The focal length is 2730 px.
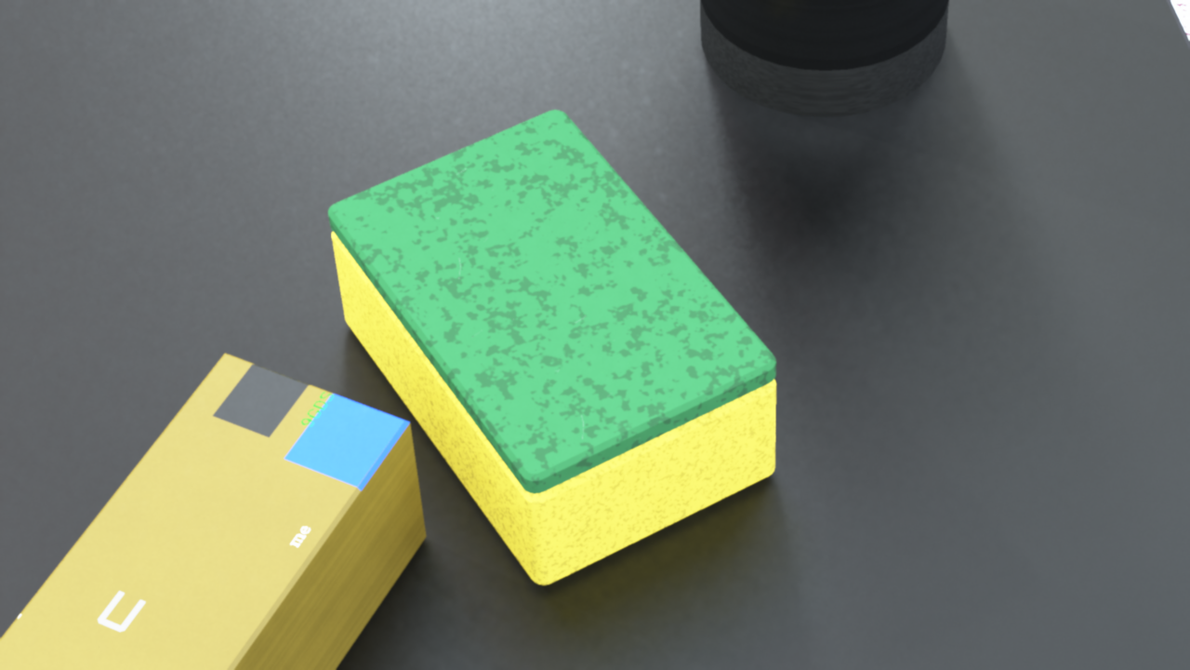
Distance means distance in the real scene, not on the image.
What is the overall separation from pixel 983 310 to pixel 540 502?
12.5 centimetres

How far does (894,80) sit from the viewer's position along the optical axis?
64.7cm

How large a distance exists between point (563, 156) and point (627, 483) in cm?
8.2

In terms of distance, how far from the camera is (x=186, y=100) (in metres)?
0.663

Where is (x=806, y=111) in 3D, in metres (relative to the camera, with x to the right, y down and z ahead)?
(0.050, -0.053, 0.649)

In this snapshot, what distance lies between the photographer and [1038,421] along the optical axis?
1.918 ft

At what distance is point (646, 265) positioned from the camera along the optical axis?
1.868 feet

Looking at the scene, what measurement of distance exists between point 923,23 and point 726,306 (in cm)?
11.6

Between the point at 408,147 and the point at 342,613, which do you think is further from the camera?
the point at 408,147

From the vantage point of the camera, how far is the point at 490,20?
2.225ft

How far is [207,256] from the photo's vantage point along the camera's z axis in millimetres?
628

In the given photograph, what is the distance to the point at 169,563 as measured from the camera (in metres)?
0.520

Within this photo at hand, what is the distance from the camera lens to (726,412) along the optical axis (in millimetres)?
552

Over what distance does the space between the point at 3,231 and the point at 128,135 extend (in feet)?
0.133

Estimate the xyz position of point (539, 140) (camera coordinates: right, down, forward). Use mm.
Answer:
(-12, -43, 596)

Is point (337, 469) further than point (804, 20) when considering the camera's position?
No

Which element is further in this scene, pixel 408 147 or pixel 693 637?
pixel 408 147
